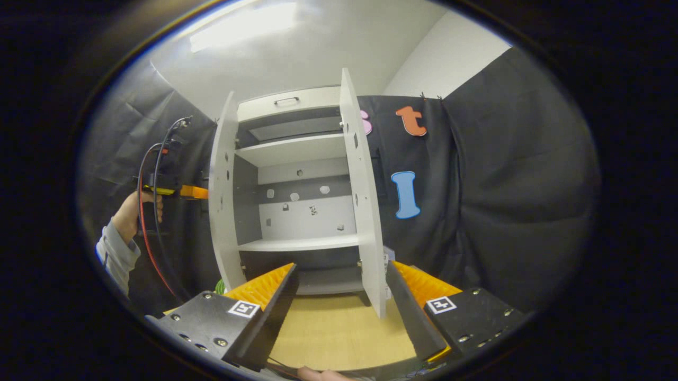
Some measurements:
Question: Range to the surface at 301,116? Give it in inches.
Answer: 26.2 inches or so.

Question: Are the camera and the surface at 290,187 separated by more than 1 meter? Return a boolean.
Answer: False

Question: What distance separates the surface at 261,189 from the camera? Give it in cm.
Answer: 85.9 centimeters from the camera.

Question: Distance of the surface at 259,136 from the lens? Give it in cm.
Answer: Close to 78.3 centimeters.

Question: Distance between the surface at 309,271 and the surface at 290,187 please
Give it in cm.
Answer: Around 52.5 centimeters.

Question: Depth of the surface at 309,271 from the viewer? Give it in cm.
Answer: The camera is 82.5 centimeters from the surface at 309,271.

